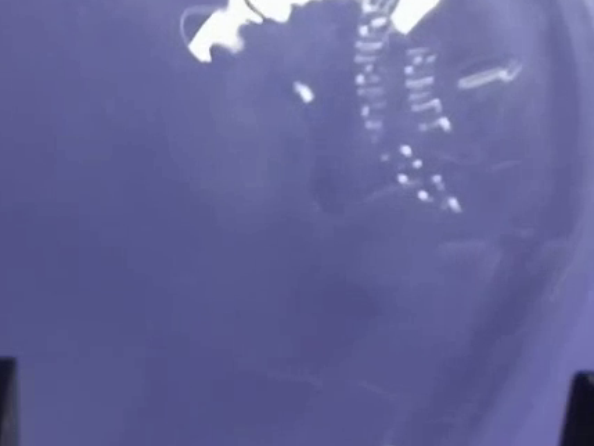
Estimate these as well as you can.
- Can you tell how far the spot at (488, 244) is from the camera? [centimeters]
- About 19.5 centimeters
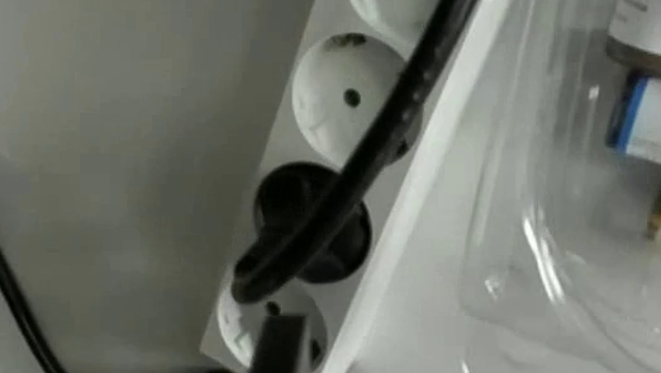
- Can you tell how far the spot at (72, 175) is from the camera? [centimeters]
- About 37.7 centimeters
